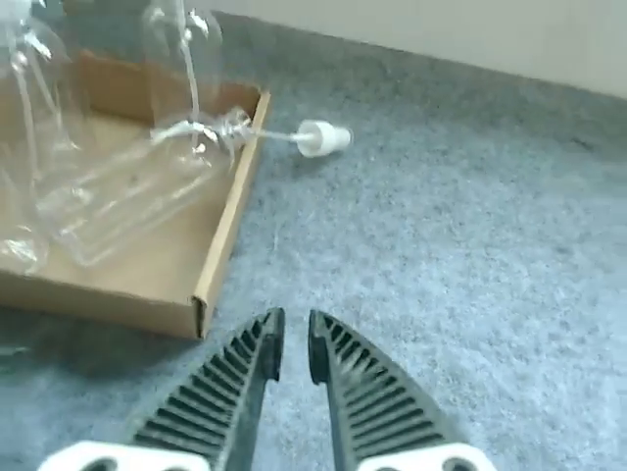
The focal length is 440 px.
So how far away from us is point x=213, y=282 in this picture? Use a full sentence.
Point x=213, y=282 has a depth from the camera of 19.9 centimeters.
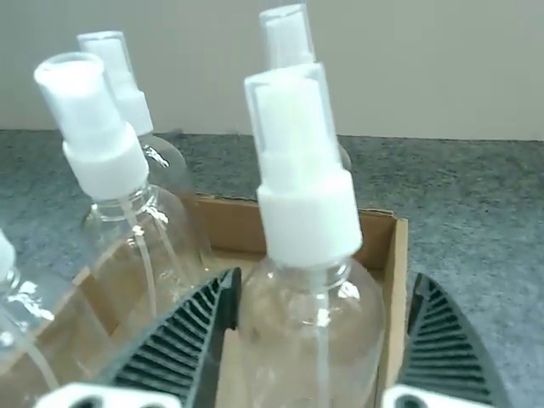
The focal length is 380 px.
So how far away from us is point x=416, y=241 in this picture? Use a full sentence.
Point x=416, y=241 has a depth from the camera of 24.3 centimeters.
